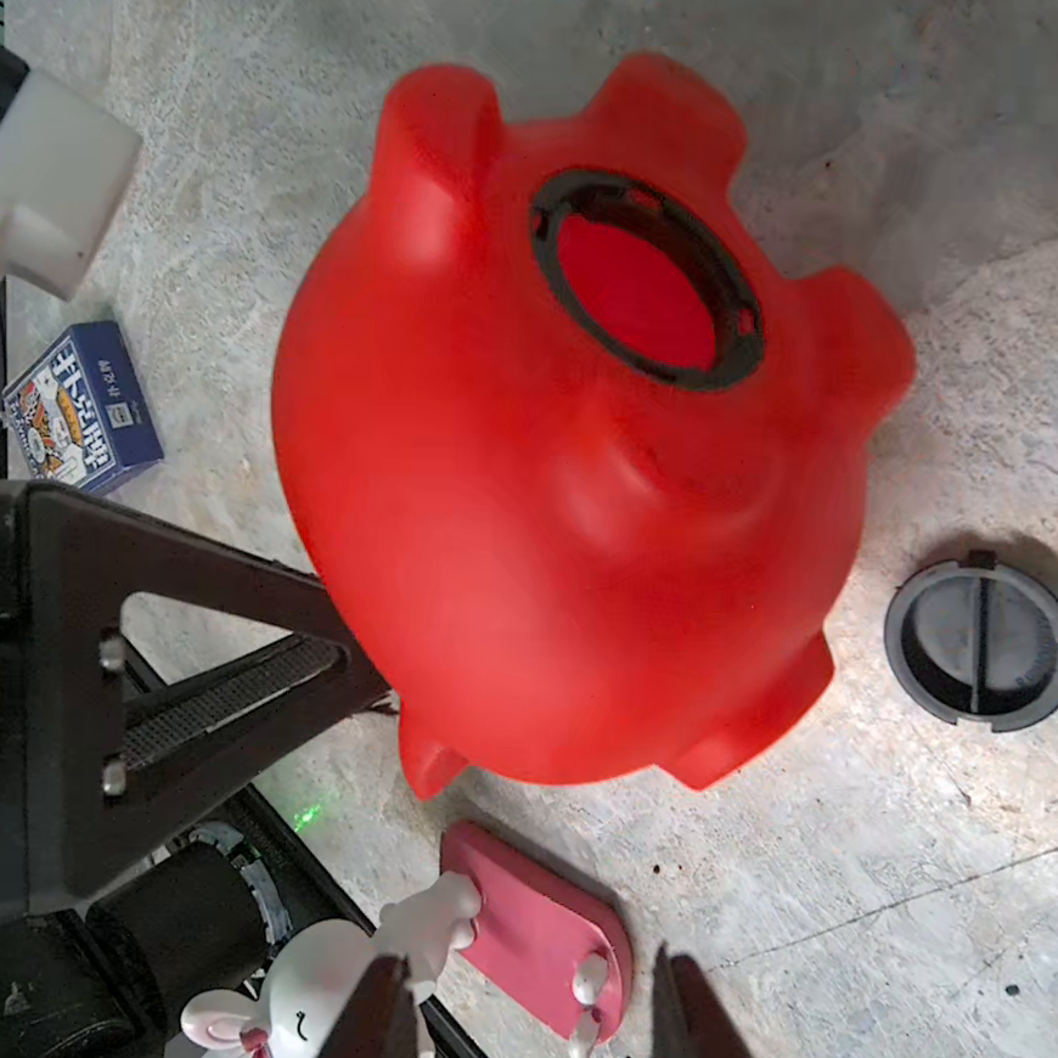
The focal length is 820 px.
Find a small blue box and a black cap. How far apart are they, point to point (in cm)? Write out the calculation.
Small blue box: at (73, 407), depth ≈ 35.9 cm
Black cap: at (981, 630), depth ≈ 17.1 cm
Gap in the image plane ≈ 29.8 cm
Depth gap = 35.9 − 17.1 = 18.8 cm
Straight-line distance = √(gap in the image plane² + depth gap²) = √(29.8² + 18.8²) = 35.2 cm
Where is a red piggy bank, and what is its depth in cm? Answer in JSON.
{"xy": [577, 412], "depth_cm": 9.7}
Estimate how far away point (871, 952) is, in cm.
20.5
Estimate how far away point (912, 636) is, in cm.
18.1
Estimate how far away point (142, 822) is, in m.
0.148
